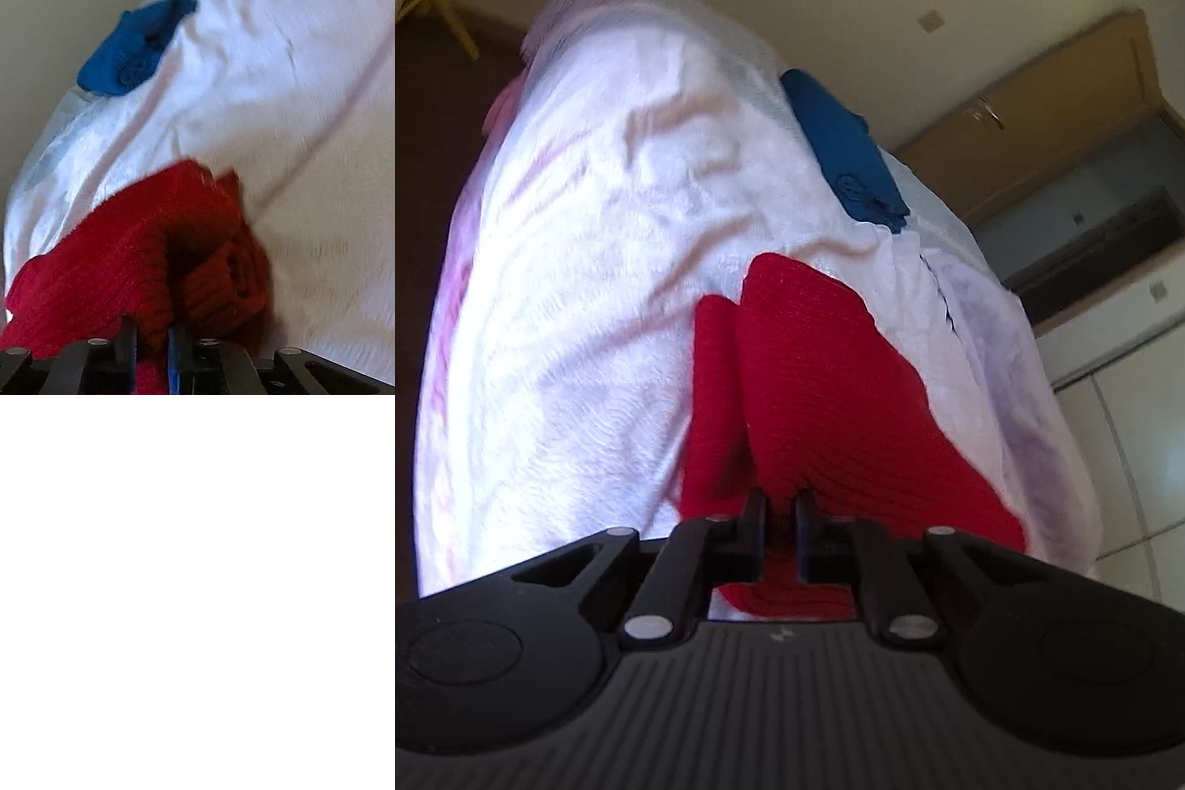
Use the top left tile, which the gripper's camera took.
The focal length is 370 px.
Between the white bed cover at (379, 139) and point (306, 132), how much farther out is the latter?
=> 5.4 centimeters.
Is point (106, 175) less than 85 centimeters out from the lens? Yes or no?
=> Yes.
How far away does point (358, 29) sit from the point where this was shot?
=> 29.5 centimeters.
